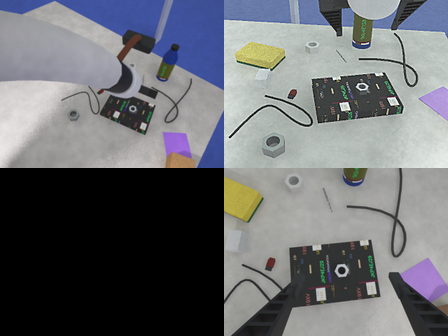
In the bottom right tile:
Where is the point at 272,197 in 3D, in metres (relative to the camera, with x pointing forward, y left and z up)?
(0.365, 0.160, 0.137)

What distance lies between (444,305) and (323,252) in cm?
29.3

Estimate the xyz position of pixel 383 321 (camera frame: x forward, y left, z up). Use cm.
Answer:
(31.6, -10.4, -15.2)

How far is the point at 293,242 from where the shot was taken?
34.4cm

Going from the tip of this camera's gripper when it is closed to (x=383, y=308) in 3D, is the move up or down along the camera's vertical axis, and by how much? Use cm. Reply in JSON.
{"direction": "down", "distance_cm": 9.9}

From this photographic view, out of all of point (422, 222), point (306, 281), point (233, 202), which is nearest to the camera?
point (306, 281)

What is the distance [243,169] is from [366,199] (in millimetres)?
329

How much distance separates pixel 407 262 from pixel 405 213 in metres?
0.12

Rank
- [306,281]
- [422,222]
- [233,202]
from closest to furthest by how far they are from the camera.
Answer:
[306,281]
[233,202]
[422,222]

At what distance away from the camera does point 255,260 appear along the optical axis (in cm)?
33.3

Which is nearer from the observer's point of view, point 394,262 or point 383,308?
point 383,308

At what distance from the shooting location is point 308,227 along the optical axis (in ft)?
1.16

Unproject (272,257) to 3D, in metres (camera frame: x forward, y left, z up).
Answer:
(0.336, 0.146, -0.013)

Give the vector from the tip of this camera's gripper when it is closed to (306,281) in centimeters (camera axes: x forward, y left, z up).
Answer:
(15.0, 7.4, -3.7)

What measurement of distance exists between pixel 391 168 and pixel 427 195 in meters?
0.12

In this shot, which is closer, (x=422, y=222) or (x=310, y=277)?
(x=310, y=277)

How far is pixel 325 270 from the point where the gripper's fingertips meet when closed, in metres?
0.16

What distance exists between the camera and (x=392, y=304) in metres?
0.32

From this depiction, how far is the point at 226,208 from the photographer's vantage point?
325 millimetres

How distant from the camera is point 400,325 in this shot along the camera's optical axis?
31.6 cm

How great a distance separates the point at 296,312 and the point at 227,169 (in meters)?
0.40

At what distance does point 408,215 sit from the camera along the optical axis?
0.37 metres

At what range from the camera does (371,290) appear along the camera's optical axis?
308 millimetres

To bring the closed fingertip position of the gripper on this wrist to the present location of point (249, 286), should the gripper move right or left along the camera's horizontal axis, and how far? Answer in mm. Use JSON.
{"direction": "left", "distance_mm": 201}

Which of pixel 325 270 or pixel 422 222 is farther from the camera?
pixel 422 222

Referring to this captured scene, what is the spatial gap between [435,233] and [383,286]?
0.19 m

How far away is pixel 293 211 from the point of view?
36.0 cm
